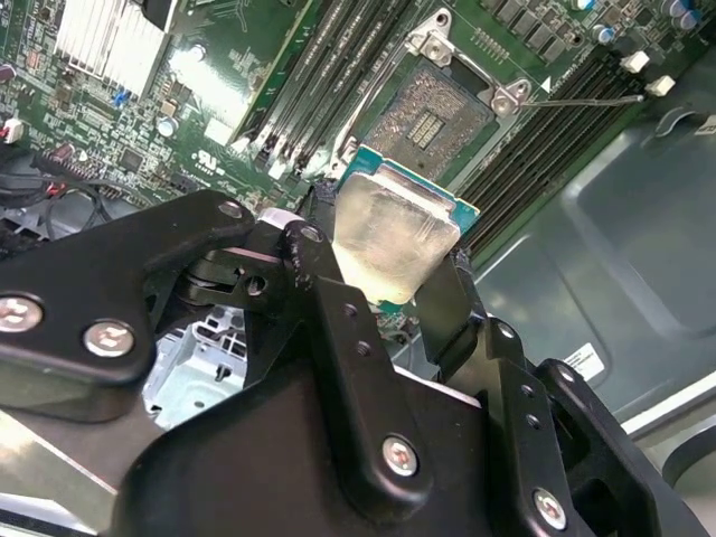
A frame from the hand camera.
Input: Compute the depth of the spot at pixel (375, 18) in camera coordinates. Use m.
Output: 0.214 m.
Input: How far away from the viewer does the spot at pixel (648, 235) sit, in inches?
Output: 8.0 in.
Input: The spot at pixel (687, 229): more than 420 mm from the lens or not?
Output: Nope.
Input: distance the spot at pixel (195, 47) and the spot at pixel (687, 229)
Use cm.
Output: 24.6 cm.
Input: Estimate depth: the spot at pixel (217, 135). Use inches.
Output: 9.9 in.
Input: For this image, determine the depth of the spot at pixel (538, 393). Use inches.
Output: 3.7 in.
